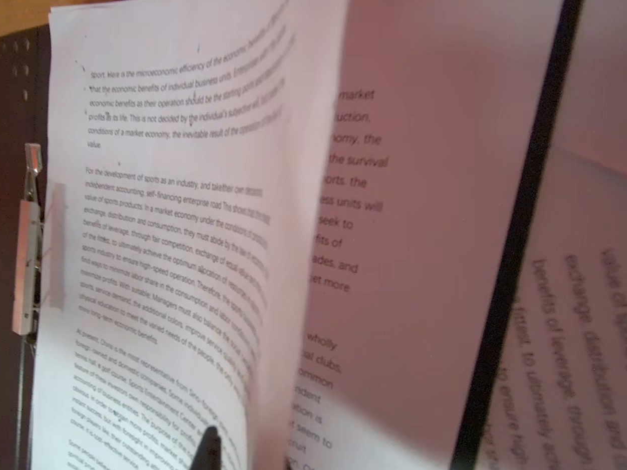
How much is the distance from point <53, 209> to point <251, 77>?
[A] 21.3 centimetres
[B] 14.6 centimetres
[B]
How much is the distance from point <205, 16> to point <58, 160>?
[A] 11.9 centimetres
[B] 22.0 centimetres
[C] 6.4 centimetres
[A]
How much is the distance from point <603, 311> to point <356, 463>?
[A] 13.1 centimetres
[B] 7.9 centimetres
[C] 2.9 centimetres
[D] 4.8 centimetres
[B]
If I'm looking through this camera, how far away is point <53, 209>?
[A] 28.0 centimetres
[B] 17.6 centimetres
[B]
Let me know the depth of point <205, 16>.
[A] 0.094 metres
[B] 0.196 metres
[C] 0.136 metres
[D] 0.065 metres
[C]
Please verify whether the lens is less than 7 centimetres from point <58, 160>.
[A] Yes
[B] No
[B]
